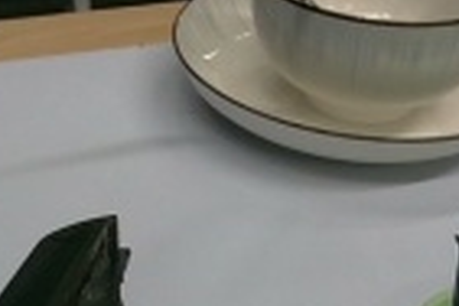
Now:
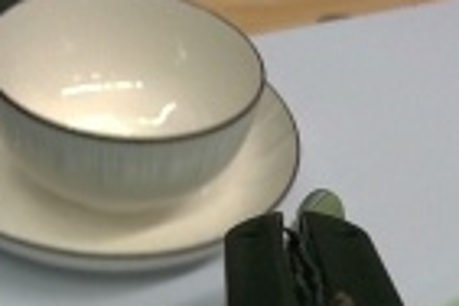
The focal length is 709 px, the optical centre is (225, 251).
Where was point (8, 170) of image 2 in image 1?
[260, 86]
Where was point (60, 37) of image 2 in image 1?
out of view
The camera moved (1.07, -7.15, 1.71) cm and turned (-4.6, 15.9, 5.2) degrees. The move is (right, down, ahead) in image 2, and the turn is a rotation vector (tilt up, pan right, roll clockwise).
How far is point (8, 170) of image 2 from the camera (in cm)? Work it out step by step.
Match in image 1: (260, 86)
Lens distortion: small
Corrected for the turn = (260, 86) rotated by (4.6, -15.9, -5.2) degrees = (40, 25)
Disparity in y = 25 - 170 = -145 px
Pixels from centre = 25 - 251 = -226 px
Depth = (focal length * move down - pixels from centre * move ahead) / disparity = (709 * (-7.15) - (-226) * 1.71) / (-145) = (-5069.35 - (-386.46)) / (-145) = -4682.89 / (-145) = 32.3 cm
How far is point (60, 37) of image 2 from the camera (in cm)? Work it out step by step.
Match in image 1: out of view, so can't triangulate
Estimated depth: about 31.6 cm
